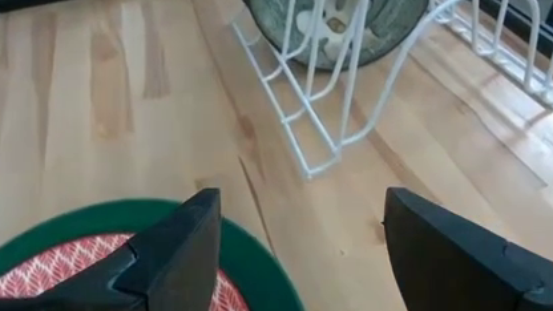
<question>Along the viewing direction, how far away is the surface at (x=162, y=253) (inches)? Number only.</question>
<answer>2.8</answer>
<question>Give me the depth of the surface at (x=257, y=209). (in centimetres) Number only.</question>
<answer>36.0</answer>
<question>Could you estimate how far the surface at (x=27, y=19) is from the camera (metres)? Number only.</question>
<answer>0.602</answer>
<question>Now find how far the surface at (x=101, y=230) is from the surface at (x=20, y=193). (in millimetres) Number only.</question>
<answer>119</answer>
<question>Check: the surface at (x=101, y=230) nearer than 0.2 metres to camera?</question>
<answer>no</answer>
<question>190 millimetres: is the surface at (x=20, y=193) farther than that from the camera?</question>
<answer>yes</answer>
